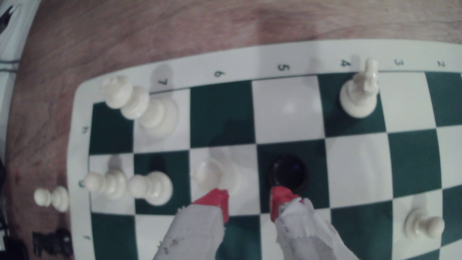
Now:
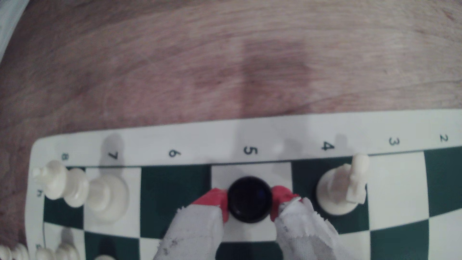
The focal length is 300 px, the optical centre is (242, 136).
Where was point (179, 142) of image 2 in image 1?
[222, 65]
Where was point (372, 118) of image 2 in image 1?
[379, 44]
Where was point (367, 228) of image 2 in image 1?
[384, 130]
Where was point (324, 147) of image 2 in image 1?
[342, 64]
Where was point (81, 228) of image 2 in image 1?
[131, 151]
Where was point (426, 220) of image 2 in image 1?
[434, 129]
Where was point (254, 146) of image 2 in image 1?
[286, 64]
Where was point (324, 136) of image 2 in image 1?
[342, 56]
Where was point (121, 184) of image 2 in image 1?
[171, 104]
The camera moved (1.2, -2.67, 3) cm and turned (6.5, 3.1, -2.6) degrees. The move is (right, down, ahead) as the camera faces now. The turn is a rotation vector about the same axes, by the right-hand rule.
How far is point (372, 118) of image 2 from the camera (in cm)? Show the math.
In image 1: (379, 44)
Lens distortion: too large to triangulate
Estimated depth ≈ 14.3 cm
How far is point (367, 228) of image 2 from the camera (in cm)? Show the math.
In image 1: (384, 130)
Lens distortion: too large to triangulate
Estimated depth ≈ 12.6 cm
